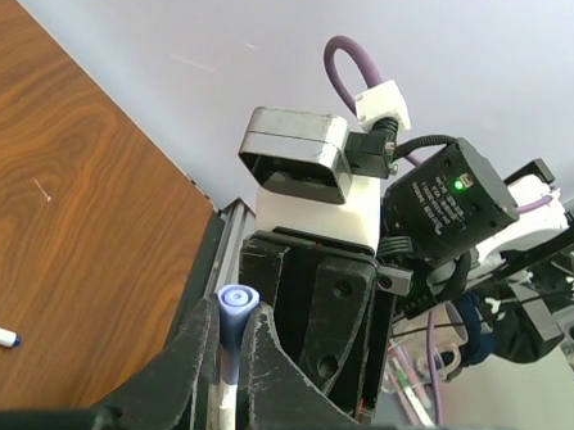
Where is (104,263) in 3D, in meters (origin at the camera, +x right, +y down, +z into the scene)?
(-0.171, 0.046, 0.459)

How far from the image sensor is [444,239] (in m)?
0.276

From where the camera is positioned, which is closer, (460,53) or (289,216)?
(289,216)

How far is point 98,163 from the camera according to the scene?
0.536 meters

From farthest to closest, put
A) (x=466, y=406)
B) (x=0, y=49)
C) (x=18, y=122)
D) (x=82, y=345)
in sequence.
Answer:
(x=466, y=406) → (x=0, y=49) → (x=18, y=122) → (x=82, y=345)

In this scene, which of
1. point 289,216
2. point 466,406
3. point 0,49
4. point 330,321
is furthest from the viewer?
point 466,406

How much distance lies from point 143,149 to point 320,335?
0.483m

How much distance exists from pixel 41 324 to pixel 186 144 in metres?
0.404

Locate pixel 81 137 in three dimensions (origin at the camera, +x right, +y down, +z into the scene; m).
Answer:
(-0.224, -0.084, 0.537)

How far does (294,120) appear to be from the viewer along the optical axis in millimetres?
204

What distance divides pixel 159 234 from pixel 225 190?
215mm

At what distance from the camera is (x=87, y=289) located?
0.424m

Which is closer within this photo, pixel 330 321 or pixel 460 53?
pixel 330 321

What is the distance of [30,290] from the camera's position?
374 millimetres

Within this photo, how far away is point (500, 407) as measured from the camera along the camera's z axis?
8.065 feet

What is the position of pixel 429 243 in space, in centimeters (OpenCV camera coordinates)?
(7.8, 1.6, 28.0)

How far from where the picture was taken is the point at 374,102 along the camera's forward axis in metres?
0.208

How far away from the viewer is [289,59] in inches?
25.68

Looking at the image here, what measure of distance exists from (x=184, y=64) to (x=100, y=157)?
7.62 inches

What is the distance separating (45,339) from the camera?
0.361m

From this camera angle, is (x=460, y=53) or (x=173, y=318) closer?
(x=173, y=318)

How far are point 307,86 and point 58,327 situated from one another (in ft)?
1.438

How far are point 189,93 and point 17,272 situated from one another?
1.259 feet
